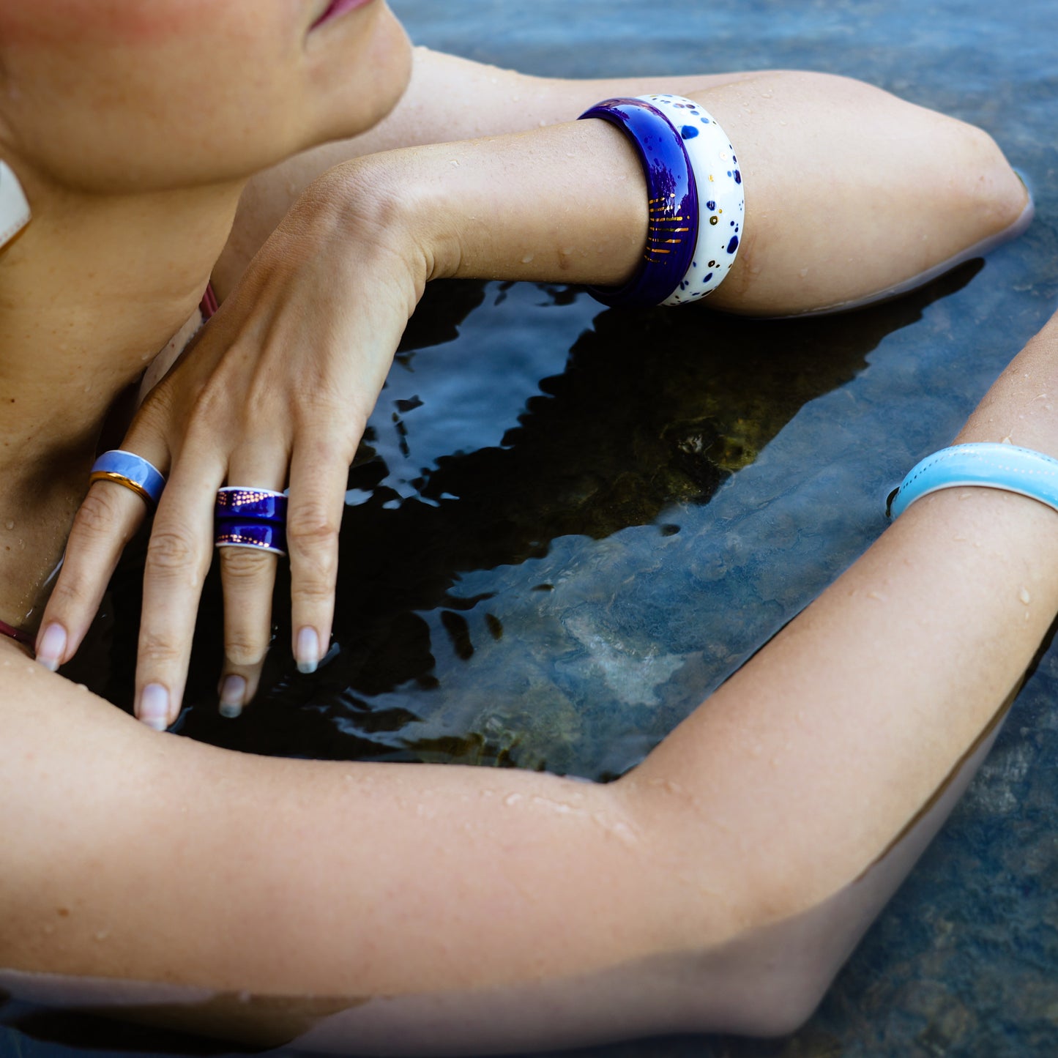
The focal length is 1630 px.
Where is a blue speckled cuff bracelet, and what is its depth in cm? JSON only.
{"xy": [678, 199], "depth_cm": 58.8}
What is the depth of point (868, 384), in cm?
63.1
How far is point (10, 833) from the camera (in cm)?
44.7
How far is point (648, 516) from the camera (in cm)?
58.7
